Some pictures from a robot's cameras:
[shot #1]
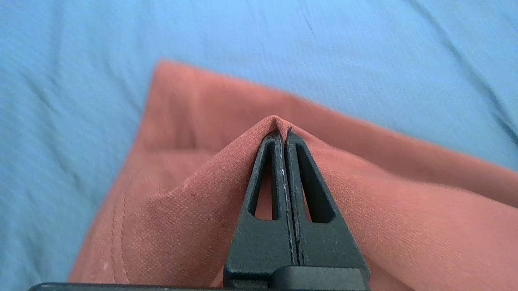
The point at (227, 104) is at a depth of 22.1 centimetres.
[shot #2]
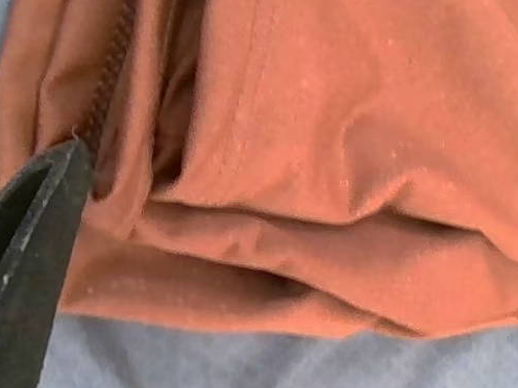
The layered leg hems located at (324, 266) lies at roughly 22.6 centimetres from the camera.
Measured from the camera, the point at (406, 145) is 24.0 centimetres away.
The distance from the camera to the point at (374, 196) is 23.2 centimetres.
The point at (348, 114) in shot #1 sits 24.2 centimetres from the camera.
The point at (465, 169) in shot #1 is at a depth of 21.6 centimetres.
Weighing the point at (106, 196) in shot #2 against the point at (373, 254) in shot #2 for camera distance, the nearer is the point at (106, 196) in shot #2.
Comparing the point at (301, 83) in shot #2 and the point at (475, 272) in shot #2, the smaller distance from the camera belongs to the point at (301, 83) in shot #2.
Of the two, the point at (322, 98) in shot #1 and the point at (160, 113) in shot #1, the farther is the point at (322, 98) in shot #1.
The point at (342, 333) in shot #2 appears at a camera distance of 24.4 centimetres.
